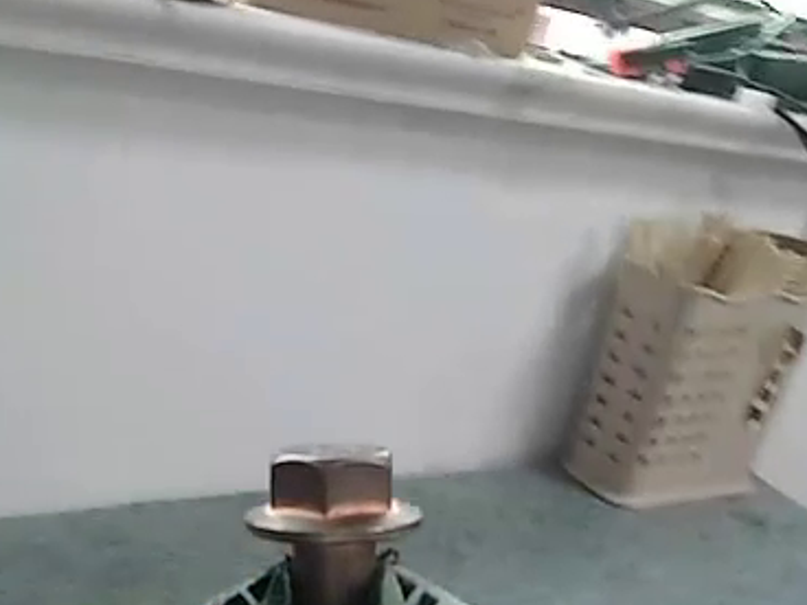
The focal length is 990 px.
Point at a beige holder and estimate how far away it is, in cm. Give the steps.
Location: (707, 329)
Opposite edges: (658, 502), (737, 230)
Apparent size = √((737 - 658)² + (502 - 230)²) = 283 px
True size ≈ 19.6 cm
Distance from the camera = focal length × true size / apparent size = 990 × 19.6 / 283 = 68.6 cm
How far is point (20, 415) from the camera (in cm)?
51.0
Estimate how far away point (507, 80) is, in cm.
55.5
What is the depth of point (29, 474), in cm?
52.8
